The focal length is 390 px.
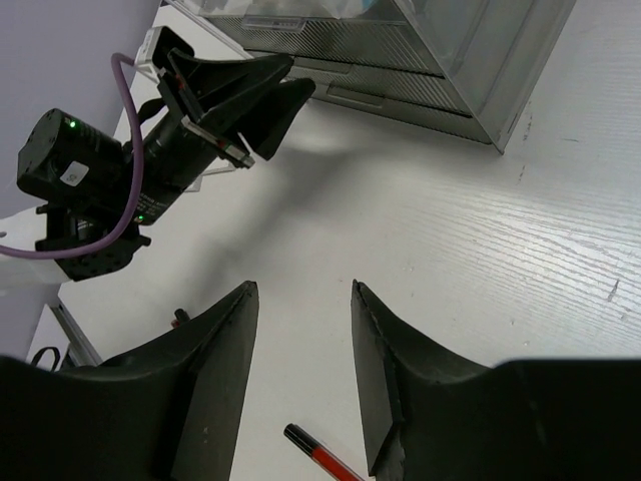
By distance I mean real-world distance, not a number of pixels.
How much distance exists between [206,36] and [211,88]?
435 mm

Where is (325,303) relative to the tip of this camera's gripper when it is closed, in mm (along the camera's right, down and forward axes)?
(10, 40, 244)

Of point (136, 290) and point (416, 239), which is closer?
point (416, 239)

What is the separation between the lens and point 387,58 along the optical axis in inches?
10.00

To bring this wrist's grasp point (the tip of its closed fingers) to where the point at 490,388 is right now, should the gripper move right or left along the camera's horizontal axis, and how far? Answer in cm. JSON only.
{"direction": "right", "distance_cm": 2.3}

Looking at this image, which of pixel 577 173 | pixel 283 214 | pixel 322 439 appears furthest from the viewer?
pixel 283 214

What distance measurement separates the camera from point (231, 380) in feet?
0.345

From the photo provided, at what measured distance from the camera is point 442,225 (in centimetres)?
33.4

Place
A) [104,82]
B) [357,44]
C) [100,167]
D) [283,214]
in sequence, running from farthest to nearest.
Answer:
[104,82], [283,214], [100,167], [357,44]

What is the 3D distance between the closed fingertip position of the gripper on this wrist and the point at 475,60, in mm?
185

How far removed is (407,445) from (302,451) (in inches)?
13.53

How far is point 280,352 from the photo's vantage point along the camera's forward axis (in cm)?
41.5

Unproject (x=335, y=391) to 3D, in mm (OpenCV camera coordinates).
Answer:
(13, 134, 364)

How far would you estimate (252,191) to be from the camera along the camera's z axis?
50.3cm

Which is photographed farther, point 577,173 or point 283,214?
point 283,214

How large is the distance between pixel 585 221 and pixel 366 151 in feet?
0.679

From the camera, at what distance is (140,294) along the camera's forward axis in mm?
626

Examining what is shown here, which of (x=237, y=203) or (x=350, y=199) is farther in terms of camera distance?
(x=237, y=203)

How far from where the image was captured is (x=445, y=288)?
320mm

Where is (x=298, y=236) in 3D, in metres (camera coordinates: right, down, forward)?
(-0.024, -0.011, 0.435)

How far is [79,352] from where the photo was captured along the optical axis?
2.308 feet

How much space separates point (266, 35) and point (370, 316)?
28.7 centimetres

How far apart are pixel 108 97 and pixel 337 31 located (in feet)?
2.583

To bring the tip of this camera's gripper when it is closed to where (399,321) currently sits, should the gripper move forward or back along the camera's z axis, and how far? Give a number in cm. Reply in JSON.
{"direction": "back", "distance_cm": 4.6}

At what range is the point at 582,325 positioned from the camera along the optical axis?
257 mm

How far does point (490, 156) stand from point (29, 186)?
369 millimetres

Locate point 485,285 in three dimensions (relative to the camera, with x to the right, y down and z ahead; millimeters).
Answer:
(127, 30, 301)
